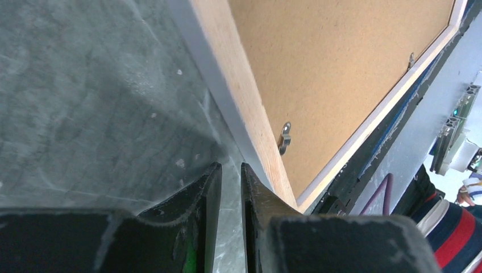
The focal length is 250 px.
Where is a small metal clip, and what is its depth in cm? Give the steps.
Position in the image: (285, 140)
Opposite edges: (281, 155), (289, 122)
Span in pixels = sqrt((289 - 281)**2 + (155 - 122)**2) = 34 px
True span ~ 2.7 cm
Depth = focal length * true span / span in pixels = 250 * 2.7 / 34 = 19.9 cm
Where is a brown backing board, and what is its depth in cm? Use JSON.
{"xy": [328, 65], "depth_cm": 18.9}
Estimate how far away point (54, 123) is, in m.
0.089
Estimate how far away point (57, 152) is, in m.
0.093
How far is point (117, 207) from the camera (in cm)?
12.0
